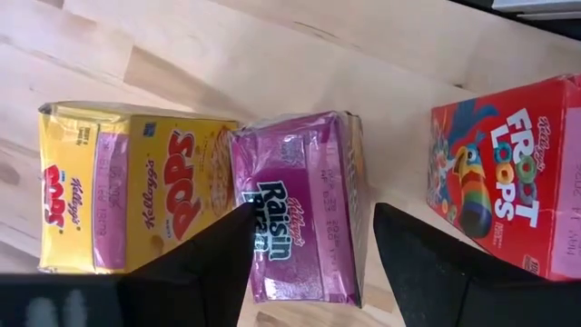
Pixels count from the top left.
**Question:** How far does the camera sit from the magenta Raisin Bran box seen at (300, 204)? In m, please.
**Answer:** roughly 0.107 meters

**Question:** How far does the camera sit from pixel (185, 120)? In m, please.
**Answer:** roughly 0.156 meters

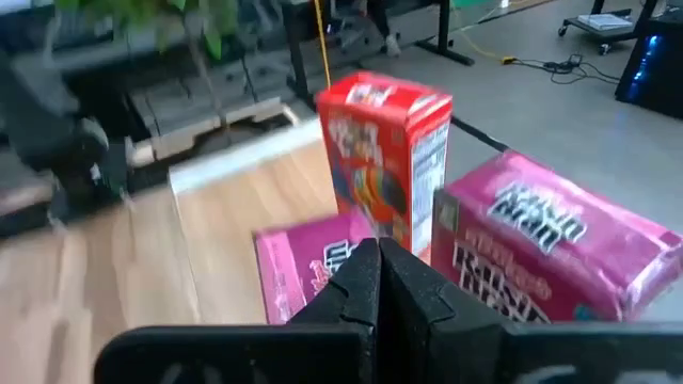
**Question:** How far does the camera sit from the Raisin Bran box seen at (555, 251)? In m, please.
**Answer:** roughly 0.105 meters

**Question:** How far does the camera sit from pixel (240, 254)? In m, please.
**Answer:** roughly 0.286 meters

